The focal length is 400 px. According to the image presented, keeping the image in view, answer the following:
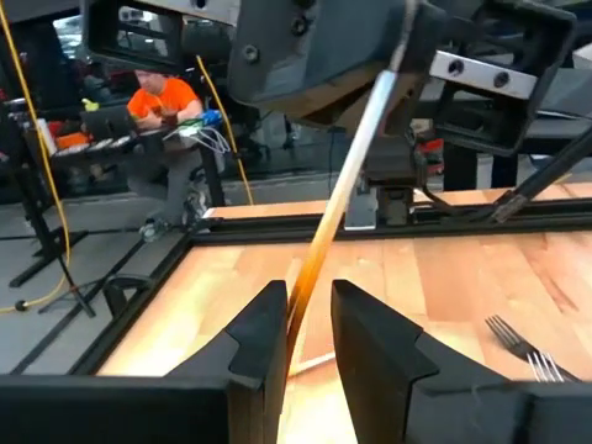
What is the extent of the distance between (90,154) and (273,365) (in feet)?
8.013

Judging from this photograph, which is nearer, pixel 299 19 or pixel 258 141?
pixel 299 19

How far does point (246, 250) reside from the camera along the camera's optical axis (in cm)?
68.5

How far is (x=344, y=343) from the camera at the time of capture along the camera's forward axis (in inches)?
3.55

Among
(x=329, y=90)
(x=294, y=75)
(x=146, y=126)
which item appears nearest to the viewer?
(x=329, y=90)

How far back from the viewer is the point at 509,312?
0.466m

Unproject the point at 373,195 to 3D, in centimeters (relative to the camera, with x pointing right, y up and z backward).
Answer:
(14.1, 4.9, -75.1)

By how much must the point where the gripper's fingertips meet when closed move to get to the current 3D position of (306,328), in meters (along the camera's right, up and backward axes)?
(0.009, -0.109, -0.375)

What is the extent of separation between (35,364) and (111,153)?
115.9 centimetres

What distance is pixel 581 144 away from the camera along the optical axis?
0.556m

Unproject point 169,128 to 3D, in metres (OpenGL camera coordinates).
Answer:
(-0.749, 0.550, -2.320)

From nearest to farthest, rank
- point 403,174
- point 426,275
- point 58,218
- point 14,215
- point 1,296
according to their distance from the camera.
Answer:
point 426,275 < point 403,174 < point 1,296 < point 58,218 < point 14,215

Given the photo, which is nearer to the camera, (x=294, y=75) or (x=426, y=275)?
(x=294, y=75)

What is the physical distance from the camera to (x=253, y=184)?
11.843 feet

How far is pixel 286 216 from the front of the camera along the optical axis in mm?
753

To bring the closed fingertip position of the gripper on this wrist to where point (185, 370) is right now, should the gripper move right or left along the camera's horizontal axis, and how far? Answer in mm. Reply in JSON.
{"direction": "left", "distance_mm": 20}

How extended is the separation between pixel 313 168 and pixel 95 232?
6.539 feet

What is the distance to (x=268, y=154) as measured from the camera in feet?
11.790

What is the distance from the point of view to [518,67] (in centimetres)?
17.3

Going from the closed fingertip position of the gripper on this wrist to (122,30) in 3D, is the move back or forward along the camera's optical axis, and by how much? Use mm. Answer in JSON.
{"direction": "forward", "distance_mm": 38}

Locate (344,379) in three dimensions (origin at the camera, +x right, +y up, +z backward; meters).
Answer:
(0.011, -0.036, -0.091)

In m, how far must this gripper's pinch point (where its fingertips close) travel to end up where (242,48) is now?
0.086

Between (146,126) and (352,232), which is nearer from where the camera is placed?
(352,232)

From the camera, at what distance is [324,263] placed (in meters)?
0.615

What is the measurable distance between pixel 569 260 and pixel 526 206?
5.45 inches

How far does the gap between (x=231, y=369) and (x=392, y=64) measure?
2.70 inches

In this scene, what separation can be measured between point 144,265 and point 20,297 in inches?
33.23
